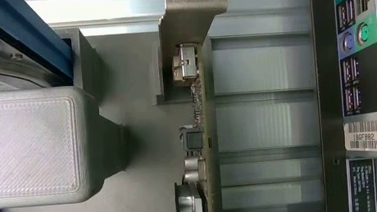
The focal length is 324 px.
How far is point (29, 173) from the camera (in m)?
0.077
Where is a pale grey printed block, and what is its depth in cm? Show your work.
Position in the image: (31, 146)
Endpoints: (46, 88), (55, 204)
Apparent span = √((55 − 46)² + (204 − 88)²) = 116 px
True span ≈ 2.8 cm
Distance = focal length × true span ÷ apparent span = 324 × 2.8 ÷ 116 = 7.8 cm
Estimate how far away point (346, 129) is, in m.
0.206
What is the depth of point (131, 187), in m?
0.219
